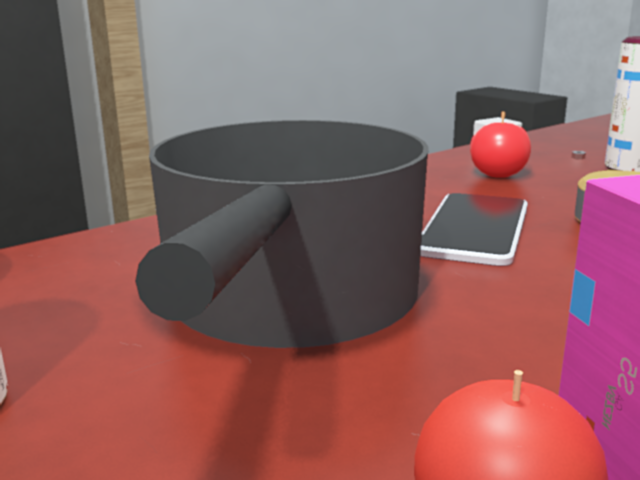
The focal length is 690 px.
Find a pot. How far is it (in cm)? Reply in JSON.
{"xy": [320, 247], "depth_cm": 36.1}
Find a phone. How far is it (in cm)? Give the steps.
Pixel: (475, 229)
Edges: (429, 222), (519, 233)
Size in the image = sqrt((519 - 429)^2 + (233 - 222)^2) = 91 px
Real size ≈ 6.9 cm
Depth = focal length * real size / size in the image = 690 * 6.9 / 91 = 52.3 cm
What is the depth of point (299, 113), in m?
2.742
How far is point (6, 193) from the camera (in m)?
2.082
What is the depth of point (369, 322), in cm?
39.1
